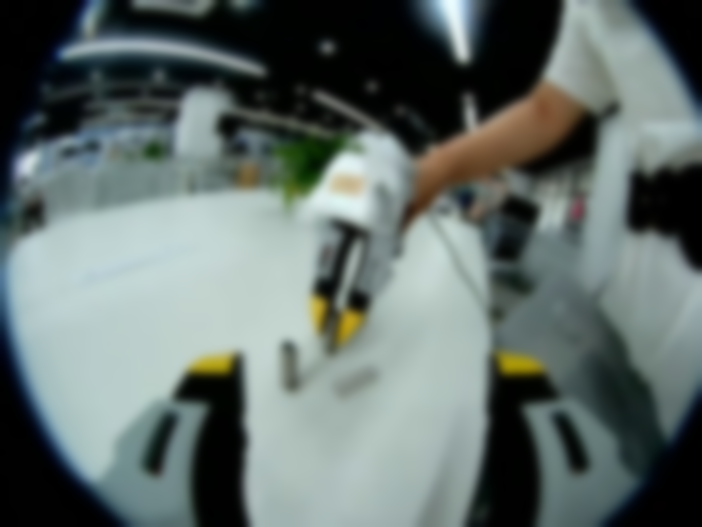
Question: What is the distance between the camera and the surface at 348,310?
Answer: Relative to the camera, the surface at 348,310 sits at a depth of 23.1 centimeters.

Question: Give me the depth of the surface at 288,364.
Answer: The camera sees the surface at 288,364 at a depth of 17.8 centimeters.

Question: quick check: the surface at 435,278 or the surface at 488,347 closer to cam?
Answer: Between the surface at 435,278 and the surface at 488,347, the one more in the foreground is the surface at 488,347.

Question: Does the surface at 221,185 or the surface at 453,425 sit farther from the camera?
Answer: For the surface at 221,185 versus the surface at 453,425, the deeper object is the surface at 221,185.

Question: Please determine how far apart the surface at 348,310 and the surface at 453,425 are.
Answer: Between the surface at 348,310 and the surface at 453,425, the distance is 16.9 centimeters.

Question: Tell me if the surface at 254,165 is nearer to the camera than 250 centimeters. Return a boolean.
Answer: false

